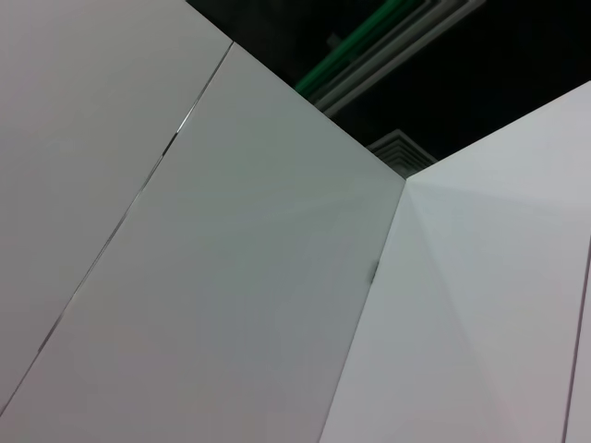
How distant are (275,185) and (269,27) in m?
1.84

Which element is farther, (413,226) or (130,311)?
(413,226)

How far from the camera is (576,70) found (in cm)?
200.7

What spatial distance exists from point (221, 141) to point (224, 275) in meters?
0.20

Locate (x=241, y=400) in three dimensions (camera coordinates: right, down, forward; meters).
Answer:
(-0.080, 0.236, 0.748)

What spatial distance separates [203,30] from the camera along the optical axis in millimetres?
842

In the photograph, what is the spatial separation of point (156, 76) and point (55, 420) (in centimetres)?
46.0

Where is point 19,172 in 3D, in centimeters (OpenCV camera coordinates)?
(-33.6, -6.1, 67.2)

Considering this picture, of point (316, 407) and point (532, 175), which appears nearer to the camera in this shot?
point (532, 175)

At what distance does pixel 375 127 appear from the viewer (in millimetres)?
2754

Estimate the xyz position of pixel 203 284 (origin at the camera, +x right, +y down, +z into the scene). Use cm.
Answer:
(-13.2, 8.3, 75.4)

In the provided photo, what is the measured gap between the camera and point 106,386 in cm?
66.9

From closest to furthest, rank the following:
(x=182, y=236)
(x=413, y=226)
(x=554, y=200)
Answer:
1. (x=554, y=200)
2. (x=182, y=236)
3. (x=413, y=226)

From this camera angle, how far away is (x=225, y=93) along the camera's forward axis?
835mm

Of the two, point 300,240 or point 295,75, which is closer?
point 300,240

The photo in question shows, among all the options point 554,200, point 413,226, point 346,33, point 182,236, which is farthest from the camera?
point 346,33

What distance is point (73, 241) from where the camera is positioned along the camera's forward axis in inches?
26.97

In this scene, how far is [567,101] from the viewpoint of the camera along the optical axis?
70.7 cm

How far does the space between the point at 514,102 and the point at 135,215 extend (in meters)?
1.95

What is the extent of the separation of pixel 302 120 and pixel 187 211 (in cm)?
25.2

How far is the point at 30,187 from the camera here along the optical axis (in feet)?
2.21

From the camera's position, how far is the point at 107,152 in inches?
28.69

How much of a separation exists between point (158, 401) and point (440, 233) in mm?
443
